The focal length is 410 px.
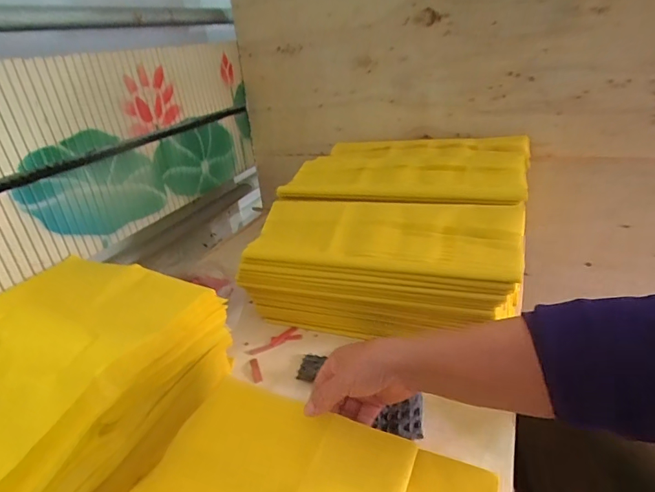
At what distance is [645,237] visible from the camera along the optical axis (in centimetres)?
79.6

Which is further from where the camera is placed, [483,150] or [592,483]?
[483,150]

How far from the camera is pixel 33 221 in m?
0.576

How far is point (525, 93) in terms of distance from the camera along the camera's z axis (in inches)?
30.72

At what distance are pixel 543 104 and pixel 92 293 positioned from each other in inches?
31.84

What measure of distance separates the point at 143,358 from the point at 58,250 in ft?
0.998

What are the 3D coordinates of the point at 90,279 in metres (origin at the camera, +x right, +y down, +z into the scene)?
(-0.309, 0.044, 0.536)

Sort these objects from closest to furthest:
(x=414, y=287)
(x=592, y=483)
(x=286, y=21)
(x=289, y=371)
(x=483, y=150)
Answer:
(x=592, y=483), (x=414, y=287), (x=289, y=371), (x=483, y=150), (x=286, y=21)

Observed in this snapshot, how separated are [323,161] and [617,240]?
60.2 cm

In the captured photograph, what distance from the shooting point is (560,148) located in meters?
0.776

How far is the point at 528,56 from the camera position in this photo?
29.84 inches

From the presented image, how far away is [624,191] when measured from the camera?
2.557ft

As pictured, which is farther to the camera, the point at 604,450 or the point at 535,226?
the point at 535,226

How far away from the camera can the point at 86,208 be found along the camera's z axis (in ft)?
2.145

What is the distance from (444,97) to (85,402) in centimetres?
79.6

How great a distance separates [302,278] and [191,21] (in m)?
0.737

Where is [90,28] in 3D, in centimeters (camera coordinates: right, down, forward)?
(-43.3, -39.8, 75.1)

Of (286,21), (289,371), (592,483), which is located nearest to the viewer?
(592,483)

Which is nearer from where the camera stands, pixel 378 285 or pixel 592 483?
pixel 592 483

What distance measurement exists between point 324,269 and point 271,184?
0.604 meters

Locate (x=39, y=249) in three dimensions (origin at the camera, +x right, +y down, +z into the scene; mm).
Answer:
(-411, 5, 587)

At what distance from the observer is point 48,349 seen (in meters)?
0.424

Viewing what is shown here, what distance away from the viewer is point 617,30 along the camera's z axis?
72.4 centimetres
